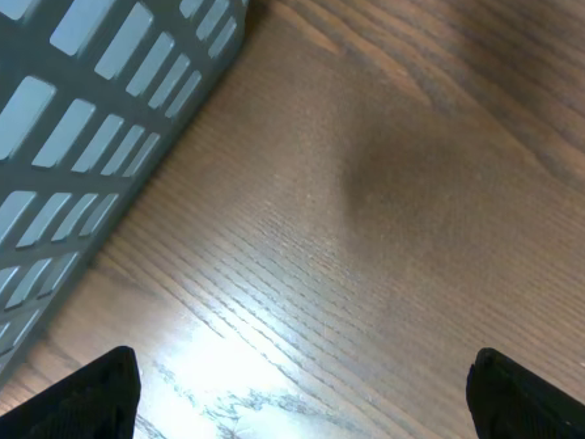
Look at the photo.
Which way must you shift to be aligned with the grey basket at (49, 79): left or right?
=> Left.
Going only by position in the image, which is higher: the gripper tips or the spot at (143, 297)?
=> The spot at (143, 297).
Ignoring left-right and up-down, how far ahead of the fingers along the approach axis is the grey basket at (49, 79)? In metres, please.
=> 0.054 m.
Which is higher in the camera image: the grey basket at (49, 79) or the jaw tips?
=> The grey basket at (49, 79).
